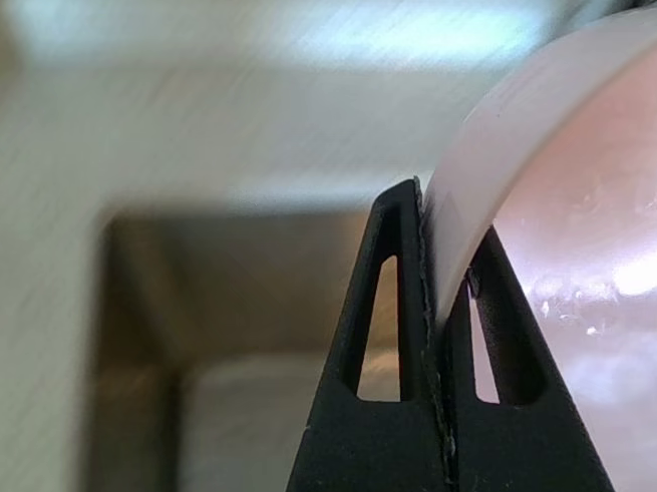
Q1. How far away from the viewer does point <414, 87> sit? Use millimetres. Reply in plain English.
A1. Along the camera's viewing axis, point <414, 87> is 360 millimetres out.

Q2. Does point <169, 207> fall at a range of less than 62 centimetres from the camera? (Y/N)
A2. Y

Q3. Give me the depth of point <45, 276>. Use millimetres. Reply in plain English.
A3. Relative to the camera, point <45, 276> sits at a depth of 283 millimetres.

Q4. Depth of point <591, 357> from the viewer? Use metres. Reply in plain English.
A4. Seen from the camera, point <591, 357> lies at a depth of 0.162 metres.

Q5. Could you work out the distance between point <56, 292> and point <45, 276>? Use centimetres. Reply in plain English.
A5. Straight-line distance, point <56, 292> to point <45, 276>: 1.0 centimetres.

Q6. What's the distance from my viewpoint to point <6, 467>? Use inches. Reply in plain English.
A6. The estimated depth of point <6, 467> from the camera is 9.5 inches.

